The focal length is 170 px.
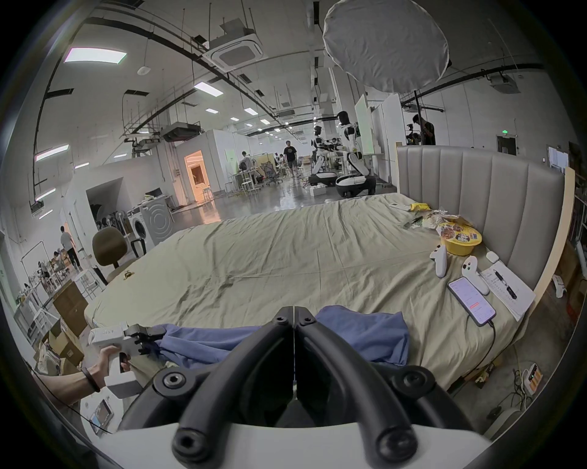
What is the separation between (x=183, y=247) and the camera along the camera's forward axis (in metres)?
0.962

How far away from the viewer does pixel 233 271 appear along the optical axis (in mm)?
615

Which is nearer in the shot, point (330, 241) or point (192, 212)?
point (330, 241)

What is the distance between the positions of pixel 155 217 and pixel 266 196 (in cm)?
301.5

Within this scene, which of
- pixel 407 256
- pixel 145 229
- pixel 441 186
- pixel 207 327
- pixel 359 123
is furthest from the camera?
pixel 359 123

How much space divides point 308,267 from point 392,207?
0.663 metres

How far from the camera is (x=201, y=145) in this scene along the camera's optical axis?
628.0cm

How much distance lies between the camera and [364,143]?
345.0 centimetres

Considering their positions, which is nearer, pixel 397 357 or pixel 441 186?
pixel 397 357

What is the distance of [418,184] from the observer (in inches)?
32.27

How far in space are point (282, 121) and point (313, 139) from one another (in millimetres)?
4301

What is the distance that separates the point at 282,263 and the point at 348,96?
645.9 cm

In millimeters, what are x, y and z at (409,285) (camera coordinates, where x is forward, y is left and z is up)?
(384, -311, -137)

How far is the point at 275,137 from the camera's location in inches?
269.99

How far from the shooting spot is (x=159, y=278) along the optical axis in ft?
2.130

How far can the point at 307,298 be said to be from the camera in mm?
439

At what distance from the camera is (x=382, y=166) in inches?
137.63

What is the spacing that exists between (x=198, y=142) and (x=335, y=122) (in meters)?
6.057

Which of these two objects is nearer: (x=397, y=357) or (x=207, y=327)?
(x=397, y=357)

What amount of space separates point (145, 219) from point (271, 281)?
2715mm

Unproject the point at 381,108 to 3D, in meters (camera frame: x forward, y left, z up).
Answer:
(2.581, -1.768, 2.536)

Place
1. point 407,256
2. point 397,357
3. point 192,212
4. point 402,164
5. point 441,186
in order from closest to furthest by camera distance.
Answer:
1. point 397,357
2. point 407,256
3. point 441,186
4. point 402,164
5. point 192,212

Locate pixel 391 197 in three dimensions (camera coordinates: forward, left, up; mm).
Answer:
(1057, -674, 257)
